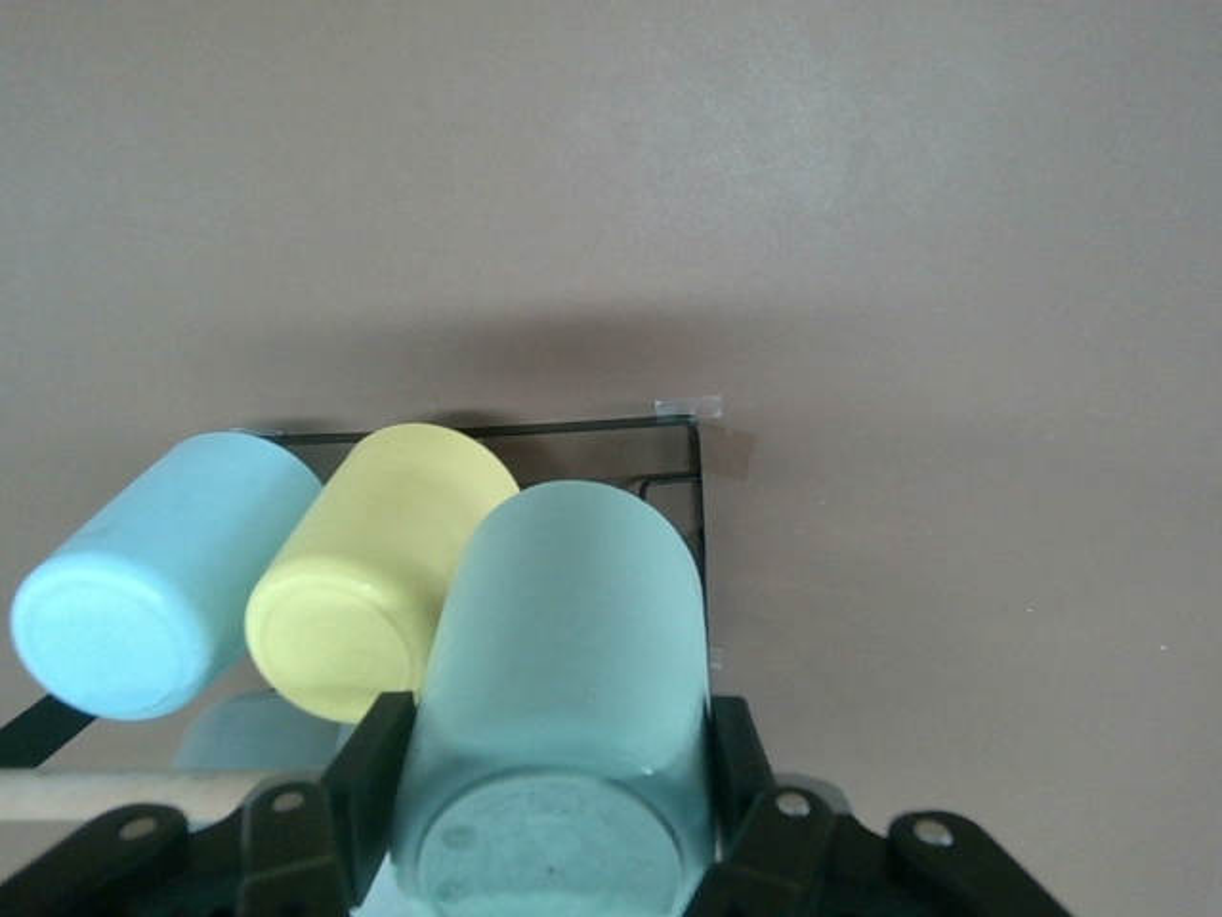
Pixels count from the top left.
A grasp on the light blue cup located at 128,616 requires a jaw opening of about 0.062 m.
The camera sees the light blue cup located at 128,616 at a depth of 0.211 m.
